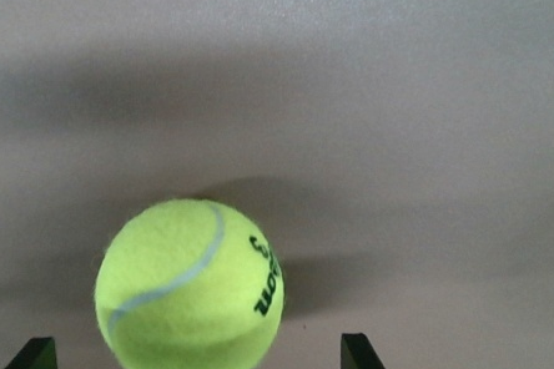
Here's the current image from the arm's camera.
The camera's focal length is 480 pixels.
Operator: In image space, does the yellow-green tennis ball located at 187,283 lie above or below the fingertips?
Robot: above
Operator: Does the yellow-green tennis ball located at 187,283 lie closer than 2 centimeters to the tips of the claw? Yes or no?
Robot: no
